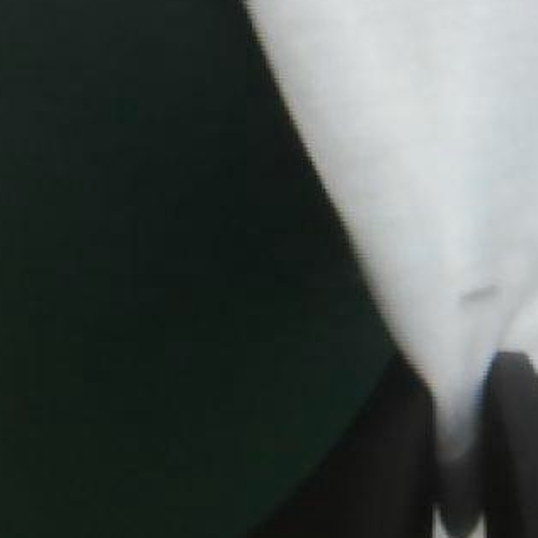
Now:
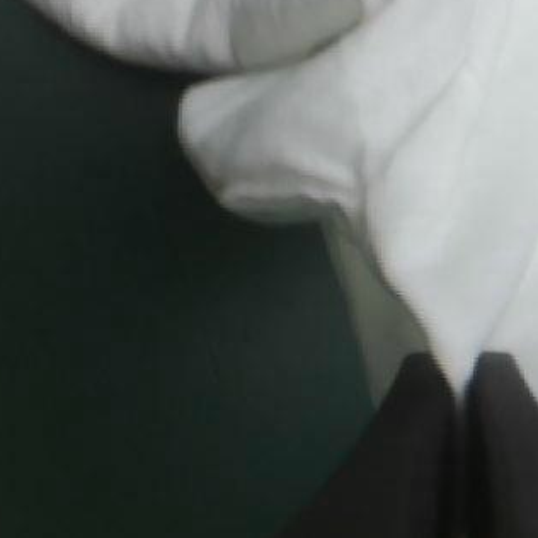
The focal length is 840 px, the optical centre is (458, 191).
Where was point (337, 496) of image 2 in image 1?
on the gripper
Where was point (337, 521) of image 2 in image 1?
on the gripper
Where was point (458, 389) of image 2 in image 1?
on the gripper
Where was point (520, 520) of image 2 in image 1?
on the gripper
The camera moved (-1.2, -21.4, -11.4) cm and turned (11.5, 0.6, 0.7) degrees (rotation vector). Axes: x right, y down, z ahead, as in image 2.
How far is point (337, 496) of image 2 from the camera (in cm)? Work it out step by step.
Match in image 1: it moves with the camera, so can't triangulate
Estimated depth ≈ 8.0 cm
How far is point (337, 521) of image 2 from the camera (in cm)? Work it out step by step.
Match in image 1: it moves with the camera, so can't triangulate
Estimated depth ≈ 7.5 cm
